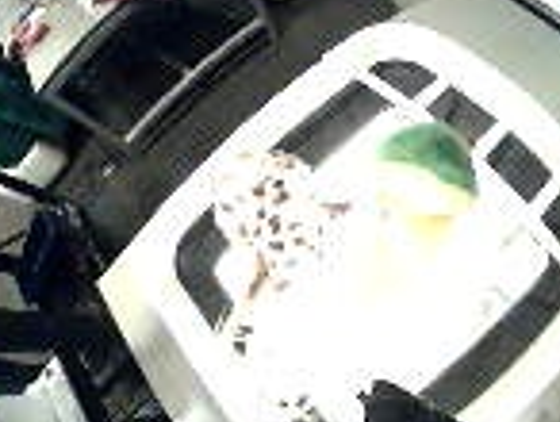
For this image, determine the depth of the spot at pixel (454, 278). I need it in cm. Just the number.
22.6
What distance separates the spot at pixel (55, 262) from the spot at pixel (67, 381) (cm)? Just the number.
95.4
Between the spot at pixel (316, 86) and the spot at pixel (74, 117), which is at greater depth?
spot at pixel (74, 117)
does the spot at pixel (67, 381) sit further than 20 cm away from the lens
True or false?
True.
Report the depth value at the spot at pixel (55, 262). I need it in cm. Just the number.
101.0
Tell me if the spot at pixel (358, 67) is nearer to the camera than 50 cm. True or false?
True.
